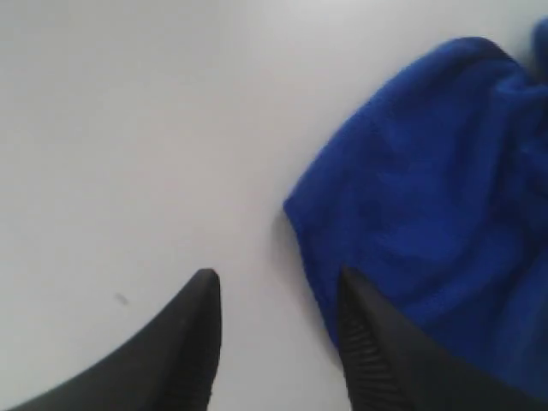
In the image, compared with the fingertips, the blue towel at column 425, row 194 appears higher.
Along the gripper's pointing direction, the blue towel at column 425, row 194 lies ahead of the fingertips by 3.5 in.
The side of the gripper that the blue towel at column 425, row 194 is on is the right.
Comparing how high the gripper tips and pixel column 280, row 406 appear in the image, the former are higher.
